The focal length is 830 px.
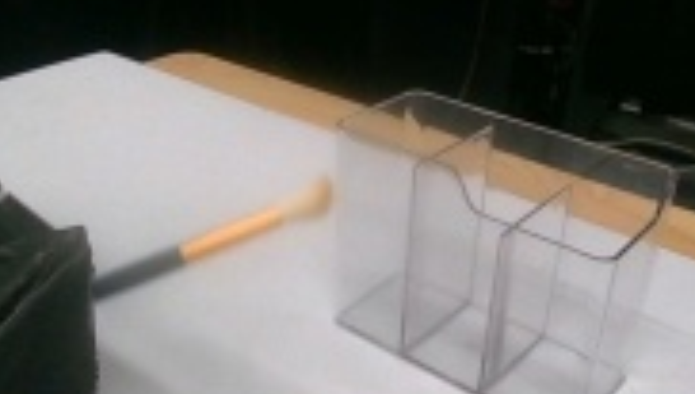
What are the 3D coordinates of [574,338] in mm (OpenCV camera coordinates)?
(85, 53, 309)

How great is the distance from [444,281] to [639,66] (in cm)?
213.0

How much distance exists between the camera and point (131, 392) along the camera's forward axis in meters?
0.35

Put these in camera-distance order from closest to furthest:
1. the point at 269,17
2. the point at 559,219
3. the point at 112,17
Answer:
1. the point at 559,219
2. the point at 112,17
3. the point at 269,17

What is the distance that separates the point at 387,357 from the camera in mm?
375

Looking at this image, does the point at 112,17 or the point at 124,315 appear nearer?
the point at 124,315

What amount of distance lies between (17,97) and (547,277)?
478mm

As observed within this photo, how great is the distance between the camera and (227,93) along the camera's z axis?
71.0 cm

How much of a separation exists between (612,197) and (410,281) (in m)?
0.09

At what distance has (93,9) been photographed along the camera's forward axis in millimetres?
1466

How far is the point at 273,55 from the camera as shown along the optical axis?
171.7cm

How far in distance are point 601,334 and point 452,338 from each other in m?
0.07

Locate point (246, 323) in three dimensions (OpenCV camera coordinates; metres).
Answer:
(-0.048, 0.061, 0.395)

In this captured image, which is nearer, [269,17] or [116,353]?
[116,353]

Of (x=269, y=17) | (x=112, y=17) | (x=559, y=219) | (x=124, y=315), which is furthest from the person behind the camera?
(x=269, y=17)

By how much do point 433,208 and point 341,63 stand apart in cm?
139.3

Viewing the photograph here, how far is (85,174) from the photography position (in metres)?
0.53

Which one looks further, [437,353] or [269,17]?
[269,17]

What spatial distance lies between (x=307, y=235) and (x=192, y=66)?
358mm

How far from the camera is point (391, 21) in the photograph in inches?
66.35

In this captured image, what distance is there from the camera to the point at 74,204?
492mm

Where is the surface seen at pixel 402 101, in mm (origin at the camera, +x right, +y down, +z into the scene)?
(25, -43, 380)

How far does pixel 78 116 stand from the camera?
0.61 m
